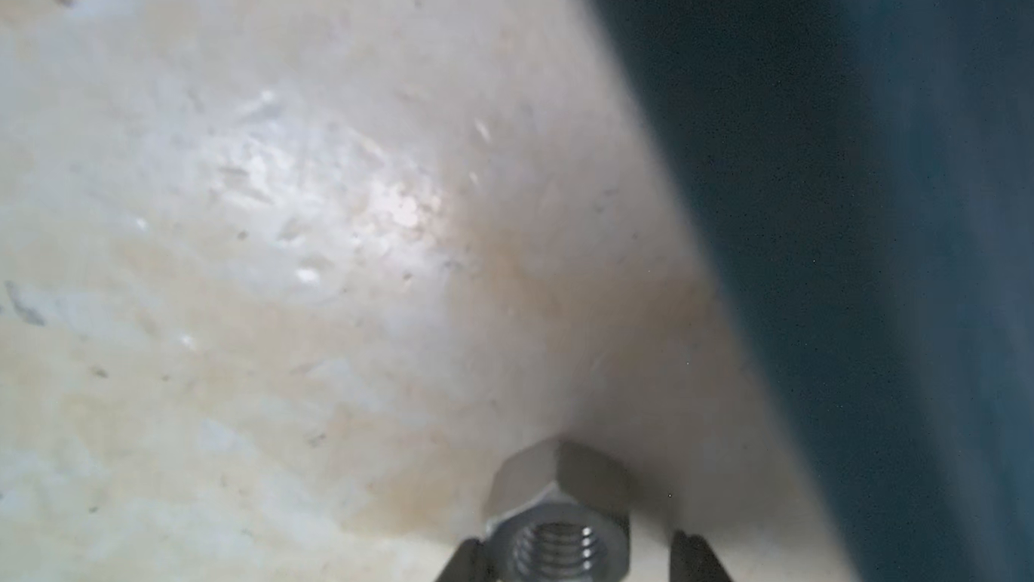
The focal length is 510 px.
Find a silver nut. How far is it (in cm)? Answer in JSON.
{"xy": [557, 510], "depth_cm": 8.1}
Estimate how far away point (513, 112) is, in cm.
6.7
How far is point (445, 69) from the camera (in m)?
0.064
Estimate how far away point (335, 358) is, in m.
0.083
